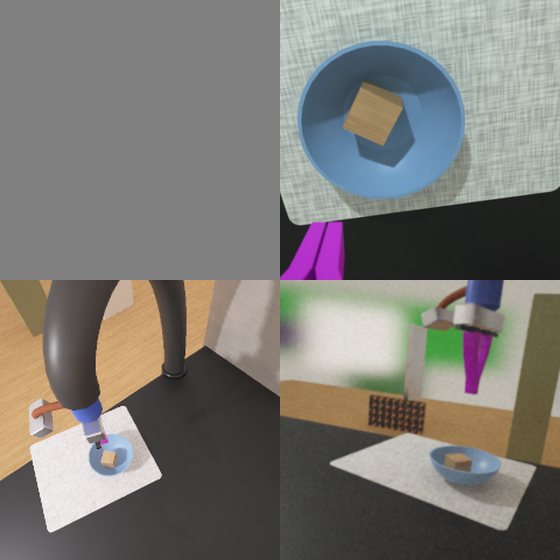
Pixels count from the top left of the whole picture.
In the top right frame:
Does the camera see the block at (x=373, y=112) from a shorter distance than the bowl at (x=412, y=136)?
Yes
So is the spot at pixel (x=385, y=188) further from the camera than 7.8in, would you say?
Yes
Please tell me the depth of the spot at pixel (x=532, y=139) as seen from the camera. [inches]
Roughly 11.3in
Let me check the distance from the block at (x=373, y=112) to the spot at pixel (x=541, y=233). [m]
Roughly 0.224m
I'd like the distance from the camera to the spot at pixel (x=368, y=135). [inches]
Roughly 9.0in
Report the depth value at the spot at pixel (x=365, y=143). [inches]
Roughly 10.6in
